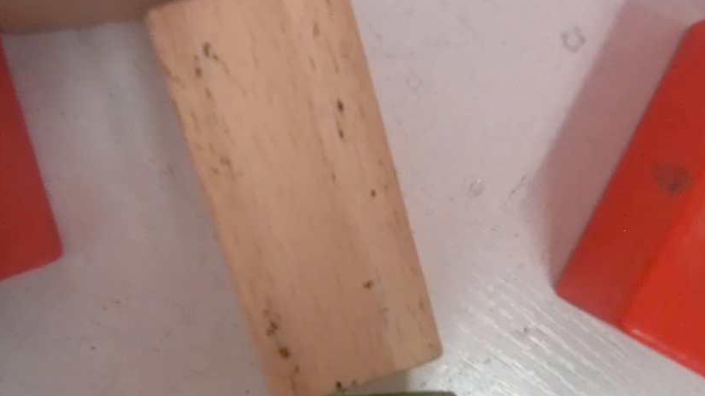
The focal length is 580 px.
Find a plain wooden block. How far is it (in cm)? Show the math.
Position in the image: (259, 48)
Opposite edges: (212, 211), (390, 155)
Span in pixels = √((390 − 212)² + (211 − 155)²) = 187 px
Physical span ≈ 2.8 cm
Distance from the camera = focal length × physical span ÷ span in pixels = 580 × 2.8 ÷ 187 = 8.7 cm
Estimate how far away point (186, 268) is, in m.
0.110
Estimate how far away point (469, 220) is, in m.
0.115
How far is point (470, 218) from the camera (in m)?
0.115
